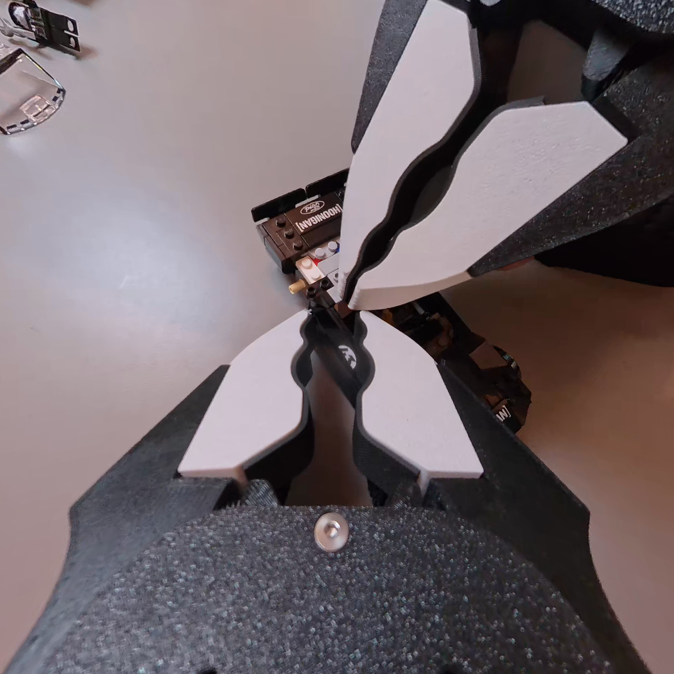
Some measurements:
distance from camera to the thin black strip near (346, 359)? Give it in centimeters. Number only.
=> 14
Estimate the distance that separates the lego car near (291, 233) and the thin black strip near (346, 359). Give it in centimeters. Number only.
=> 7
Does the grey table near (146, 255) fall at a range of less than 20 cm from the camera?
=> Yes
Depth ordering question: the point at (242, 309) in front of the point at (336, 127) relative to the camera?
=> Yes
Estimate the distance from the camera to the lego car near (291, 233). Give it in centimeters. Number only.
=> 14
